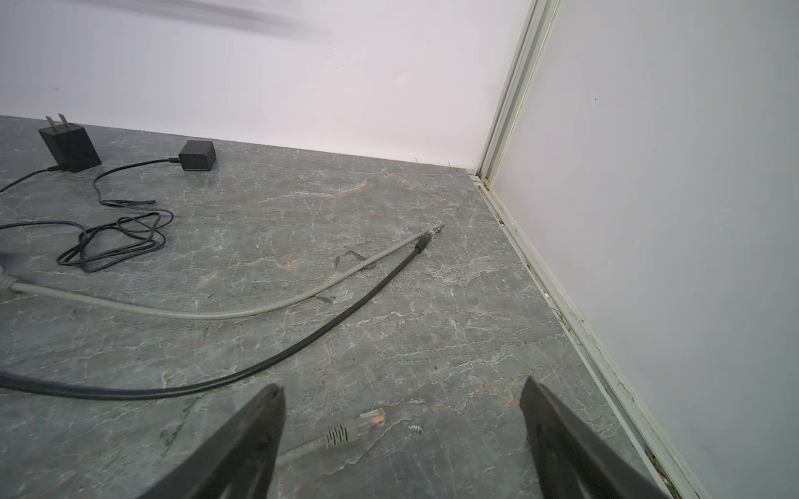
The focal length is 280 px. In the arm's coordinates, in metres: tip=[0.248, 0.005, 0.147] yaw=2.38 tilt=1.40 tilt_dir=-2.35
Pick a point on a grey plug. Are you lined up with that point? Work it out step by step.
Grey plug: pixel (367, 419)
Spot straight below the gripper: below the picture
Offset right in the picture ≈ -0.007 m
Offset up in the picture ≈ 0.045 m
Picture right, in the arm's axes = (cos(yaw), sin(yaw)) = (cos(2.38), sin(2.38)) = (-0.724, 0.690)
Picture up, in the arm's axes = (-sin(yaw), cos(yaw)) = (-0.690, -0.724)
Move = offset right × picture right + offset up × picture up = -0.007 × (-0.724, 0.690) + 0.045 × (-0.690, -0.724) = (-0.026, -0.037) m
Goal = tip + move = (0.248, 0.005) + (-0.026, -0.037) = (0.222, -0.032) m
Distance to move = √((-0.026)² + (-0.037)²) = 0.045 m
Lined up (within 0.02 m)? 0.045 ≥ 0.02, so no
